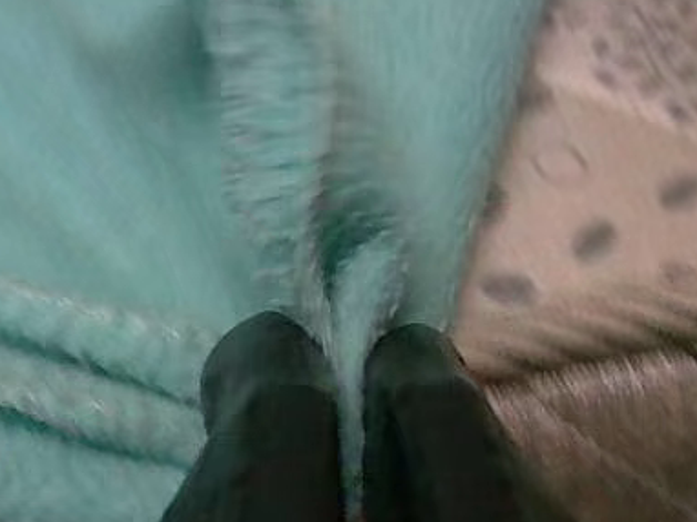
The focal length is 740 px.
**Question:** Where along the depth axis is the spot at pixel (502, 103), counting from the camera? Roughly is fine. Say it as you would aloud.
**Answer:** Fourteen centimetres.

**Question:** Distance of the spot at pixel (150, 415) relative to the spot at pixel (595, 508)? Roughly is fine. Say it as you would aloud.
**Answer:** Seven centimetres.

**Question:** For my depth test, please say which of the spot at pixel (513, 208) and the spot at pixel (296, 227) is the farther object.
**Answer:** The spot at pixel (513, 208).

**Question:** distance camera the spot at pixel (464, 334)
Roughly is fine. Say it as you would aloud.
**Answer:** Eleven centimetres.

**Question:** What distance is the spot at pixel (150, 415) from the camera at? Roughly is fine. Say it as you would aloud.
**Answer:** Nine centimetres.

